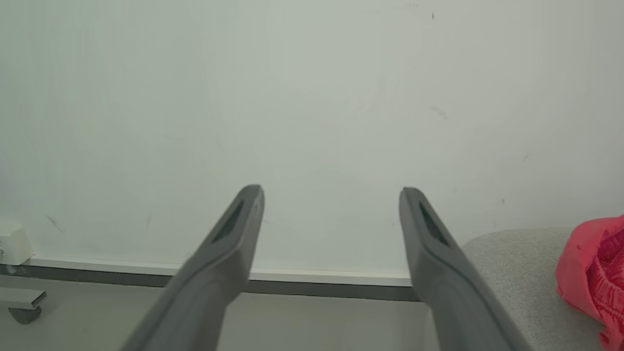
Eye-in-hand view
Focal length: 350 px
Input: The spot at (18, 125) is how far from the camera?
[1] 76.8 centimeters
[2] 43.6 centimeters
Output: [1]
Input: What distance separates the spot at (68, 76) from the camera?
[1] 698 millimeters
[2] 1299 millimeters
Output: [1]
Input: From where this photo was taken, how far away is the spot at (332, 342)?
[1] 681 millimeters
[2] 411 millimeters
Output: [1]
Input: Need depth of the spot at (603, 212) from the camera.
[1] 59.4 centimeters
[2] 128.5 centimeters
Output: [1]
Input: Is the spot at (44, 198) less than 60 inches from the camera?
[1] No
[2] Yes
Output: [2]
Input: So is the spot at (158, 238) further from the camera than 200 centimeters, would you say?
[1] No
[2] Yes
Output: [1]
